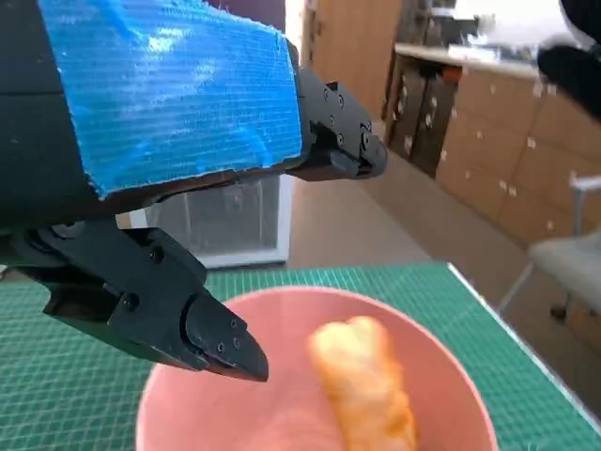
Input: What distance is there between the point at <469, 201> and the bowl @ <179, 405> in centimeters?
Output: 238.3 centimeters
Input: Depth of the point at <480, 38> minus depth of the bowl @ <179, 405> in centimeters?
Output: 250.4 centimeters
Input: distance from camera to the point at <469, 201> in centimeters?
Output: 229.9 centimeters
